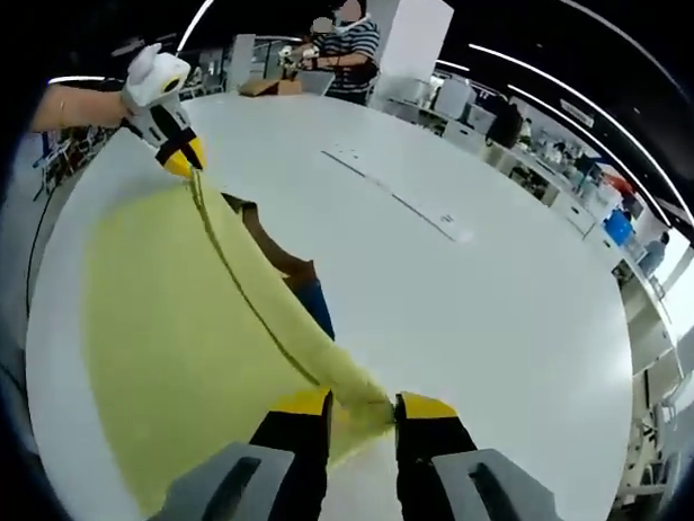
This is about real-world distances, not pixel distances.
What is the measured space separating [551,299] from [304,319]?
0.323 metres

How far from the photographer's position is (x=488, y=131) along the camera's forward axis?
1.613 m

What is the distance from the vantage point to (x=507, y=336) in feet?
0.606

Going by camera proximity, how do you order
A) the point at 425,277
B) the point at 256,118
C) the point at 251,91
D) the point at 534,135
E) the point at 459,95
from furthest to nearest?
the point at 534,135 > the point at 459,95 > the point at 251,91 > the point at 256,118 > the point at 425,277

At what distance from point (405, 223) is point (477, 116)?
7.054 ft

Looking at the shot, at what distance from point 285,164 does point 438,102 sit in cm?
223.7

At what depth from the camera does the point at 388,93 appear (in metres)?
2.171

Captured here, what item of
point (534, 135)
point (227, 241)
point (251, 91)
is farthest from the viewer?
point (534, 135)

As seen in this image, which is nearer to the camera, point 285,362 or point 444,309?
point 285,362

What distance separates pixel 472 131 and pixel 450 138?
240 mm

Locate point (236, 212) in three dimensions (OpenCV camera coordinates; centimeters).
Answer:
(-11.7, -5.2, 23.1)

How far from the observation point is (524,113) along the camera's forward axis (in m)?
3.474

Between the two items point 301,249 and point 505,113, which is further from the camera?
point 505,113

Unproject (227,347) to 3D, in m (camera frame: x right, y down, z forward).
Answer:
(-0.072, 0.050, 0.123)

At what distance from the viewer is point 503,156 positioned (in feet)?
6.371

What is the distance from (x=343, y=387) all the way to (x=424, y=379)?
0.221 ft

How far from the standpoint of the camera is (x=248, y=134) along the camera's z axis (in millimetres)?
446

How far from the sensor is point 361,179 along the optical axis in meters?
0.345

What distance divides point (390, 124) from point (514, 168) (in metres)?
4.141

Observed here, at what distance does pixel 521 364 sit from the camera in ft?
0.533

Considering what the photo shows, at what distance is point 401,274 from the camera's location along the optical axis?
8.59 inches

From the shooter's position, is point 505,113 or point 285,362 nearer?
point 285,362

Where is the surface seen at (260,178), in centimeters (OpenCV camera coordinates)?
(-11.9, -11.5, 30.3)
